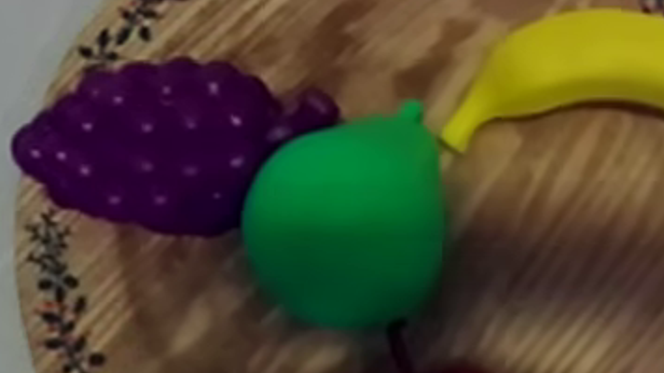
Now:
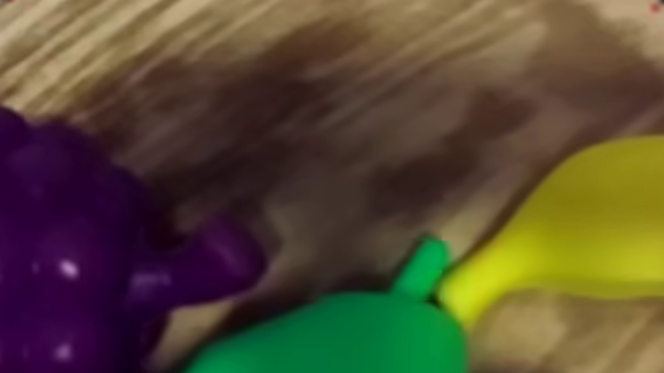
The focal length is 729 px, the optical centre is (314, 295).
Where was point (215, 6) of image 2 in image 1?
[287, 3]
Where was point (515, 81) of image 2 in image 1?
[465, 11]
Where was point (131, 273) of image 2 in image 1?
[266, 129]
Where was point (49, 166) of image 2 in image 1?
[216, 74]
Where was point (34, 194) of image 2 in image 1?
[210, 87]
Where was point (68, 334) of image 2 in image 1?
[238, 150]
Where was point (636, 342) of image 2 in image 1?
[569, 138]
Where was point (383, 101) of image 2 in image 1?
[391, 36]
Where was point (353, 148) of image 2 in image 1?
[379, 64]
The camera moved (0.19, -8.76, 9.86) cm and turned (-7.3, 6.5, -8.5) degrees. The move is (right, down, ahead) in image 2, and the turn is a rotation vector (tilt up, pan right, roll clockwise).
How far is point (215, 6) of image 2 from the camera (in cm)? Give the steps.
In image 1: (287, 3)
Lens distortion: too large to triangulate
Depth by eye ≈ 16.1 cm
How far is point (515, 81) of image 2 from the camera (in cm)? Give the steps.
In image 1: (465, 11)
Lens distortion: too large to triangulate
Depth by eye ≈ 15.6 cm
